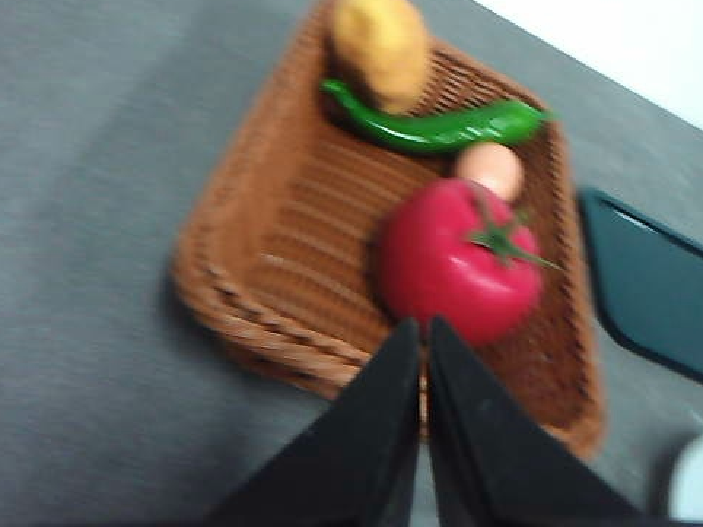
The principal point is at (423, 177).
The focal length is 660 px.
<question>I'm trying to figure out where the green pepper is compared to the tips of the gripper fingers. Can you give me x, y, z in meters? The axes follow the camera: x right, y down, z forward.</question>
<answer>(0.007, -0.062, 0.315)</answer>
